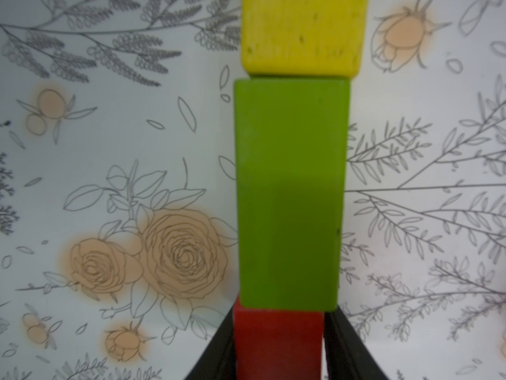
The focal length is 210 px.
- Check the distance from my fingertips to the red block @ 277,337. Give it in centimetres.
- about 2.2 centimetres
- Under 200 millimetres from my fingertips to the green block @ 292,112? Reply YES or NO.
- YES
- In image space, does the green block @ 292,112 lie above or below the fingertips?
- above
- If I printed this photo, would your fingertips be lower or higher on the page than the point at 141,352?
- higher
